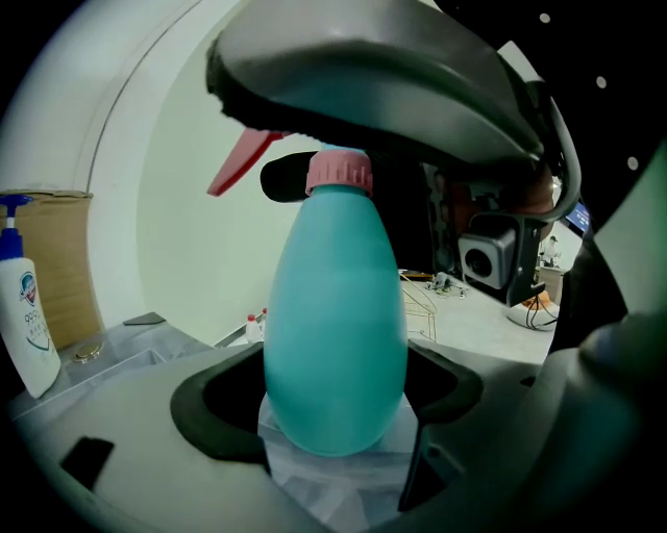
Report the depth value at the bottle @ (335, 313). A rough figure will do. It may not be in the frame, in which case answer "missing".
approx. 6cm
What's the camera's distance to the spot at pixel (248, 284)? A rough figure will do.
approx. 75cm
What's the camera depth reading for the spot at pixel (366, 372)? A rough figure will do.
approx. 6cm
